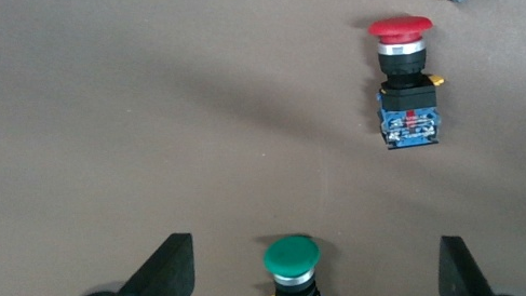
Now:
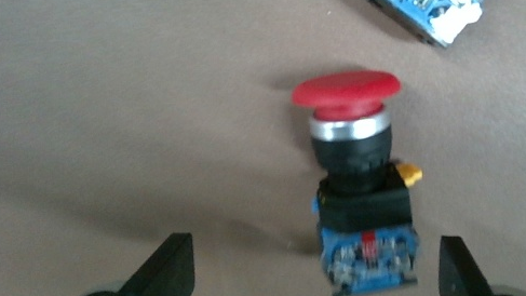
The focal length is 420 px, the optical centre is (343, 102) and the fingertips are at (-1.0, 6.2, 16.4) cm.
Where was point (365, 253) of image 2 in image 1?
[408, 123]
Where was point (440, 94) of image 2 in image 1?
[457, 33]
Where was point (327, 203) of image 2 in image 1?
[386, 93]
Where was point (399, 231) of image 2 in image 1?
[428, 111]
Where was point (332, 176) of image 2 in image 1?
[390, 78]
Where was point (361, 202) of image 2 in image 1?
[407, 92]
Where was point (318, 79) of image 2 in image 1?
[382, 20]
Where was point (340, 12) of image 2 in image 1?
out of view
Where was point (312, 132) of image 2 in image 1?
[379, 51]
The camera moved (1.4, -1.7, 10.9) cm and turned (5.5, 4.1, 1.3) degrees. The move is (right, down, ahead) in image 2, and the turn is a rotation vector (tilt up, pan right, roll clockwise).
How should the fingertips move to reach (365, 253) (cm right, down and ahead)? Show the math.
Same point in image 1: (408, 123)
Lens distortion: small
With the camera's turn undone = (408, 123) rotated by (-5.5, -4.1, -1.3) degrees = (379, 162)
Disparity in y = 162 - 253 = -91 px
Pixels from centre = 162 - 102 = 60 px
Depth = (focal length × move down - pixels from centre × move ahead) / disparity = (420 × (-1.7) - 60 × 10.9) / (-91) = (-714 - 654) / (-91) = -1368 / (-91) = 15.0 cm
Right of the camera = (x - centre x) × depth / focal length = (365 - 343) × 15.0 / 420 = 0.8 cm
Down from the camera = (y - centre y) × depth / focal length = (253 - 102) × 15.0 / 420 = 5.4 cm
From the fingertips = (right, down, depth) - fingertips = (0.8, 5.4, 15.0) - (-1.0, 6.2, 16.4) = (1.8, -0.8, -1.4) cm
Is that point where the fingertips would close? yes
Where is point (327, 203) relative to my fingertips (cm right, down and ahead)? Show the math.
Same point in image 1: (386, 93)
Lens distortion: small
With the camera's turn undone = (386, 93) rotated by (-5.5, -4.1, -1.3) degrees = (356, 133)
Disparity in y = 133 - 203 = -70 px
Pixels from centre = 133 - 102 = 31 px
Depth = (focal length × move down - pixels from centre × move ahead) / disparity = (420 × (-1.7) - 31 × 10.9) / (-70) = (-714 - 337.9) / (-70) = -1051.9 / (-70) = 15.0 cm
Right of the camera = (x - centre x) × depth / focal length = (327 - 343) × 15.0 / 420 = -0.6 cm
Down from the camera = (y - centre y) × depth / focal length = (203 - 102) × 15.0 / 420 = 3.6 cm
From the fingertips = (right, down, depth) - fingertips = (-0.6, 3.6, 15.0) - (-1.0, 6.2, 16.4) = (0.4, -2.6, -1.4) cm
Is that point where the fingertips would close? no
